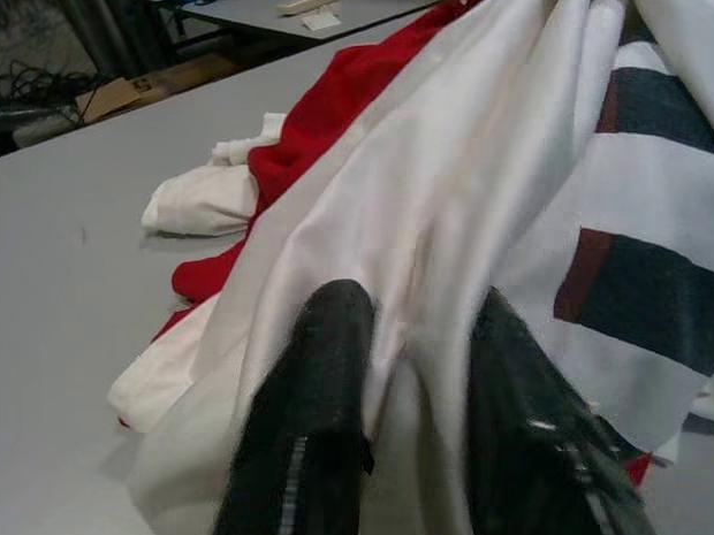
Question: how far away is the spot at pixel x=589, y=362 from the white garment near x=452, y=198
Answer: 46 millimeters.

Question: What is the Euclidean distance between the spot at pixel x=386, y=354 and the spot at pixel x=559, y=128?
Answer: 61 millimeters.

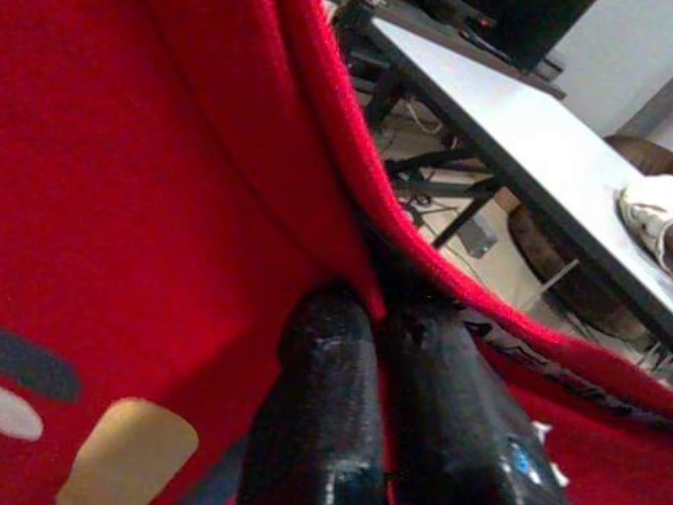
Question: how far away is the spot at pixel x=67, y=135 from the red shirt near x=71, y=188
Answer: 9 millimeters.

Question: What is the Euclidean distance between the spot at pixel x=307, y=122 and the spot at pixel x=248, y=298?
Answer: 37 millimeters.

